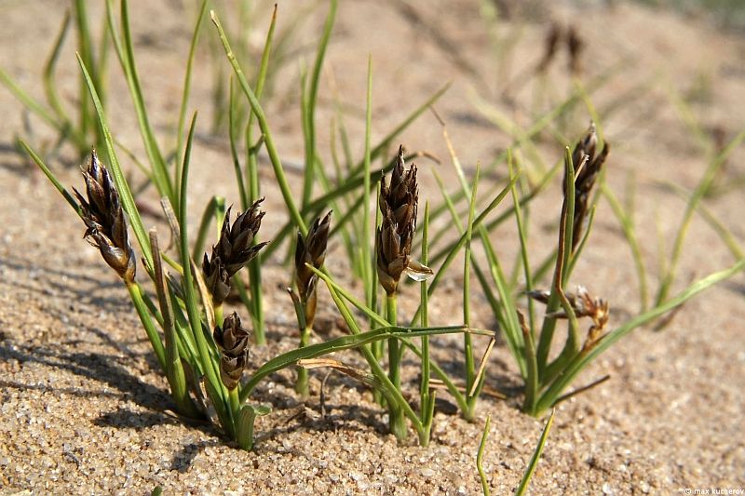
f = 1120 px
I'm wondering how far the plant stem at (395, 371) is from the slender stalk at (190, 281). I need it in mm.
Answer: 31 mm
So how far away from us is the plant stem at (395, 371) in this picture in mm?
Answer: 156 mm
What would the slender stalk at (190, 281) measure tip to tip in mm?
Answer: 41 mm
